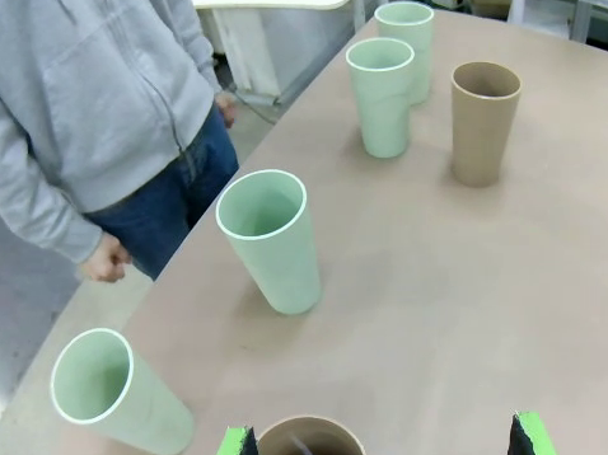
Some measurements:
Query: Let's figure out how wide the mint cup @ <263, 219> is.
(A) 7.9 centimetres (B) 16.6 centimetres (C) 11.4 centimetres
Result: (A) 7.9 centimetres
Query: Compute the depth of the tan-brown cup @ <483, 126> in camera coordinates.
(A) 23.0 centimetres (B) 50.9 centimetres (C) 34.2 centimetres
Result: (B) 50.9 centimetres
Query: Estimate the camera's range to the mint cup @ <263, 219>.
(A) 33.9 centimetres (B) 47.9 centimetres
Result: (B) 47.9 centimetres
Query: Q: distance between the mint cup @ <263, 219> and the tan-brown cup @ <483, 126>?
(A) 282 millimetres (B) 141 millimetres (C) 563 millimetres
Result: (A) 282 millimetres
